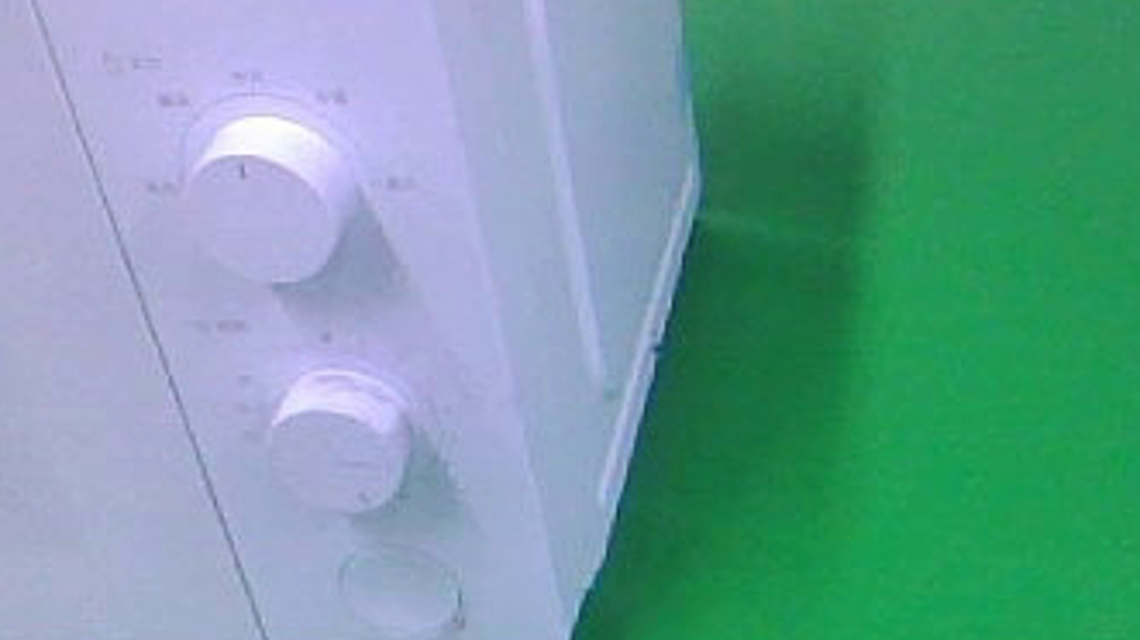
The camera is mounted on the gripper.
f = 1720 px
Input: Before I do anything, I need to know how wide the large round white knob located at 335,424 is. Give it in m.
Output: 0.034m
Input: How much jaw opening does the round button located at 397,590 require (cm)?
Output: 3.5cm
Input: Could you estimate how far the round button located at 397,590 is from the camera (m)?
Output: 0.499m
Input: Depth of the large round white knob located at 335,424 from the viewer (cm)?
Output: 44.3cm
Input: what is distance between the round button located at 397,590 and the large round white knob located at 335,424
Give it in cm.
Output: 7.4cm
